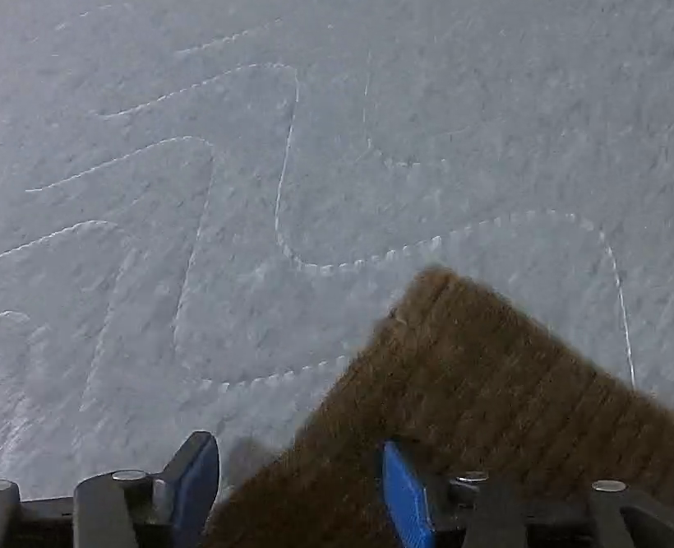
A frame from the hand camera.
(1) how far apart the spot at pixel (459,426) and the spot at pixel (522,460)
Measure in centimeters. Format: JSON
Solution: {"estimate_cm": 1.7}
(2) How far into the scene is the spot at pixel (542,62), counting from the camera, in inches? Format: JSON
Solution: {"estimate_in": 9.0}
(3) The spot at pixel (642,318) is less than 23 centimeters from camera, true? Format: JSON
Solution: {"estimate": true}
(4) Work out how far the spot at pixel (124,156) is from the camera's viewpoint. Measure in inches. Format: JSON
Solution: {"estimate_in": 9.9}
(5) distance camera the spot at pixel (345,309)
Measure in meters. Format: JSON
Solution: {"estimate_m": 0.187}
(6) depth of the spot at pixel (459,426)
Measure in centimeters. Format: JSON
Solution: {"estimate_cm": 14.0}
